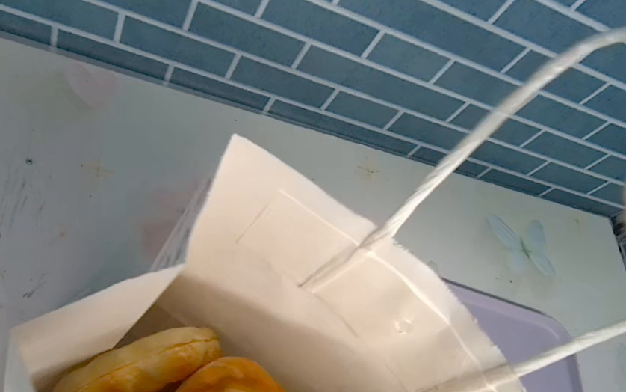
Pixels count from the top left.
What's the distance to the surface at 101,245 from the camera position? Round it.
It's roughly 0.43 m from the lens.

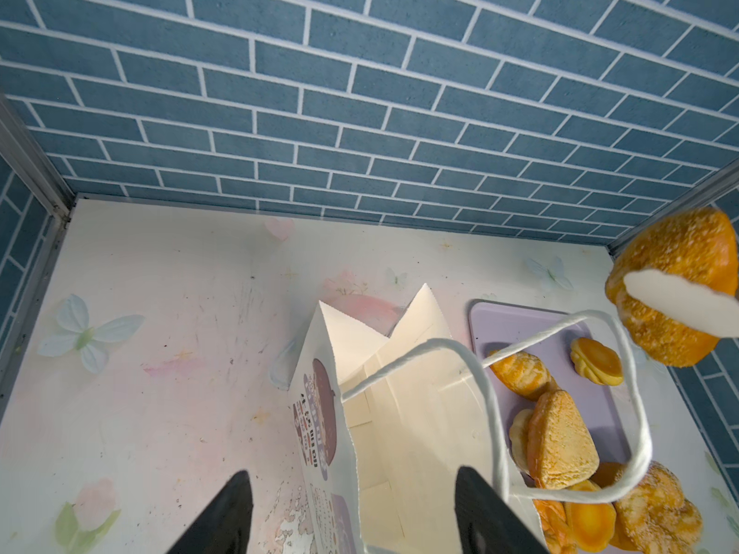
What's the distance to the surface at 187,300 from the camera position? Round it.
It's roughly 0.47 m from the lens.

